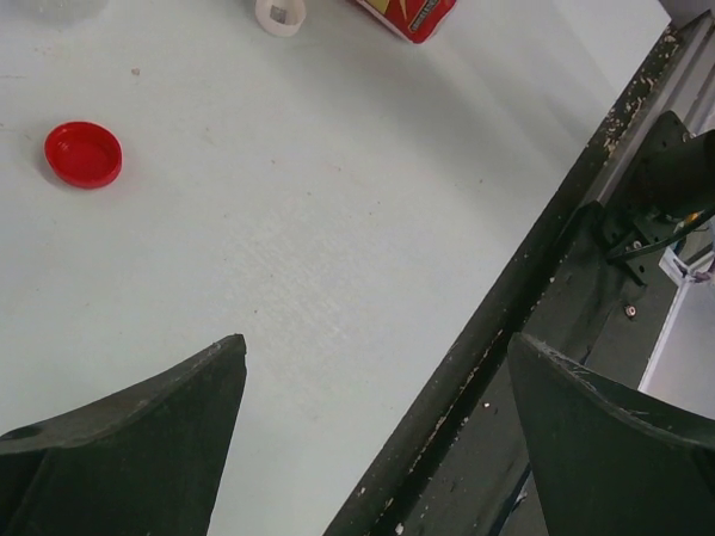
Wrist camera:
To bring the white cap at 273,18 toward the smooth red cap at 82,152, should the gripper drag it rightward in the image? Return JSON.
Answer:
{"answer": "no"}
In image coordinates where x increases rightward, what sign, positive or negative, does the horizontal displacement from the smooth red cap at 82,152 to the white cap at 273,18 have? Return JSON.
Answer:
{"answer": "positive"}
